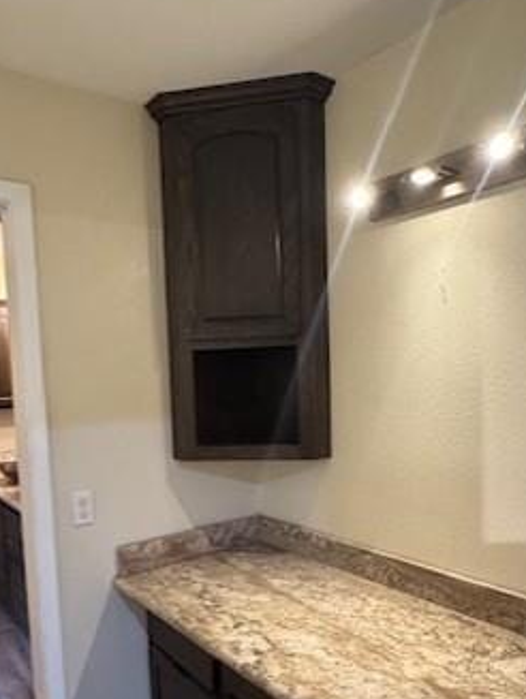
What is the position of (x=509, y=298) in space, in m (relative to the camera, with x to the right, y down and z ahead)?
(0.63, -0.12, 1.53)

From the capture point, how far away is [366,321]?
74.6 inches

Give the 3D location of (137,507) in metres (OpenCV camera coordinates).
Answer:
(-0.46, 0.58, 1.96)

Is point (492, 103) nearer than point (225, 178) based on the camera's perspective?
Yes

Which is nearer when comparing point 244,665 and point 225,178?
point 244,665

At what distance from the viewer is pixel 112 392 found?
192 cm

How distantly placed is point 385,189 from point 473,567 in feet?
3.72

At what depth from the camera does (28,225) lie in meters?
1.76

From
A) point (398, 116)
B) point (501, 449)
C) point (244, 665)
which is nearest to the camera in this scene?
point (244, 665)

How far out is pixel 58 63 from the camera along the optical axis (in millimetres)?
1755

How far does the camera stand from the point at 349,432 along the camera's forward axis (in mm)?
1949

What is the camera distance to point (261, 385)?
2.21 meters

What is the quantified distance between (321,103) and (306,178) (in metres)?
0.27

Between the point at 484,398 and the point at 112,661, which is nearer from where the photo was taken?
the point at 484,398

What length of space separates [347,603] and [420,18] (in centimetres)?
167

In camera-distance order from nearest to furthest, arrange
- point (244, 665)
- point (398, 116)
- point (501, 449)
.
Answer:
point (244, 665)
point (501, 449)
point (398, 116)

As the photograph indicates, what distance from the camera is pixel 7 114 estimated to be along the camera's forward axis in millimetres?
1763

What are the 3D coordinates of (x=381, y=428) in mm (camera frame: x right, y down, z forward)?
(377, 271, 1849)

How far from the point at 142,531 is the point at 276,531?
543 millimetres

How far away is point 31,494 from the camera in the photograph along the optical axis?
5.68ft

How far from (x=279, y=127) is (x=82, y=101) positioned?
65 centimetres

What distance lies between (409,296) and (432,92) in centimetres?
56

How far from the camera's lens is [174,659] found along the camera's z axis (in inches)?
69.1
